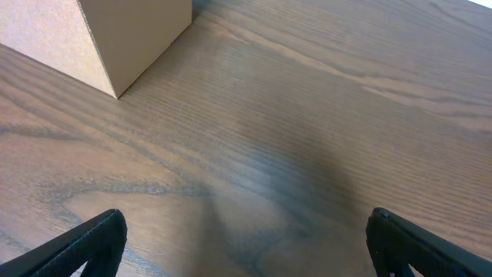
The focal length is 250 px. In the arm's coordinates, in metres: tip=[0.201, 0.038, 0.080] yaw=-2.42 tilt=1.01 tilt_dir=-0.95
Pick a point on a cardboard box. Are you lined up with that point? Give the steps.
Cardboard box: at (98, 38)
Spot straight below the gripper: (221, 260)
Offset right in the picture ≈ -0.100 m
Offset up in the picture ≈ 0.128 m
Picture right, in the arm's axes = (cos(yaw), sin(yaw)) = (cos(-2.42), sin(-2.42)) = (-0.751, -0.661)
Picture up, in the arm's axes = (-sin(yaw), cos(yaw)) = (0.661, -0.751)
Move = offset right × picture right + offset up × picture up = -0.100 × (-0.751, -0.661) + 0.128 × (0.661, -0.751) = (0.160, -0.030) m
New position = tip + move = (0.201, 0.038) + (0.160, -0.030) = (0.361, 0.008) m
Length of the move = √(0.160² + (-0.030)²) = 0.163 m
Lined up (within 0.02 m)? 0.163 ≥ 0.02, so no
